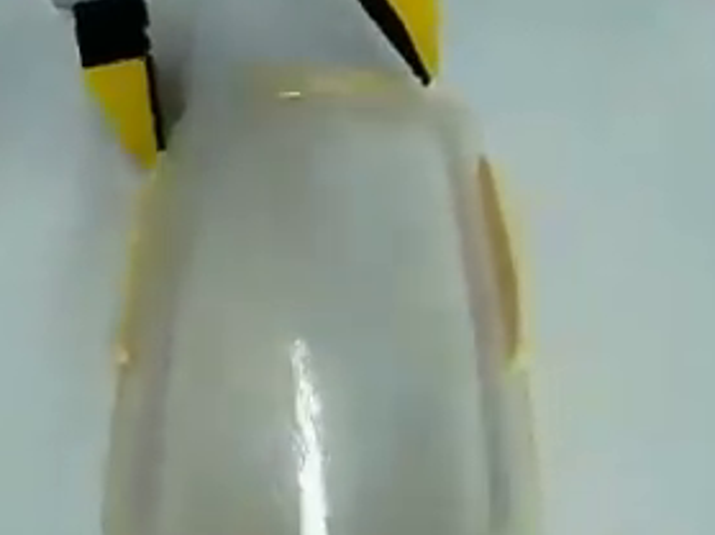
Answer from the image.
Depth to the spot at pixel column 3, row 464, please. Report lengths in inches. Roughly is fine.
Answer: 5
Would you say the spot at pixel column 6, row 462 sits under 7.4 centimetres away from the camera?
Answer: No
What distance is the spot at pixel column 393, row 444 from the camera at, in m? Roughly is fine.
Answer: 0.14
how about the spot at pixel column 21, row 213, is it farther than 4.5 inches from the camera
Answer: Yes
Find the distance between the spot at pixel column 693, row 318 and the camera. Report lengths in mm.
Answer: 173
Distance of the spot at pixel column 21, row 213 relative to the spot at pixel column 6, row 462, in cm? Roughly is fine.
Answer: 10
